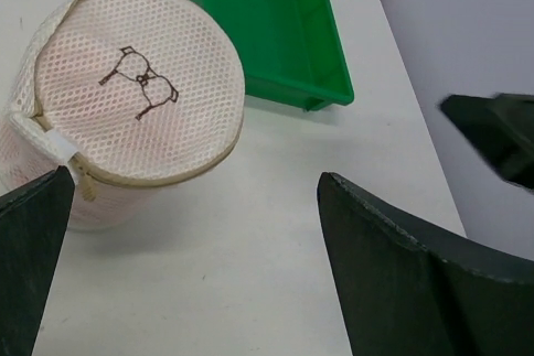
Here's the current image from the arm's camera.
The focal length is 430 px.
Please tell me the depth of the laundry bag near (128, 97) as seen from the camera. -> 30.9cm.
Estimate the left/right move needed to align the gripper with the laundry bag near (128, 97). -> 5.5cm left.
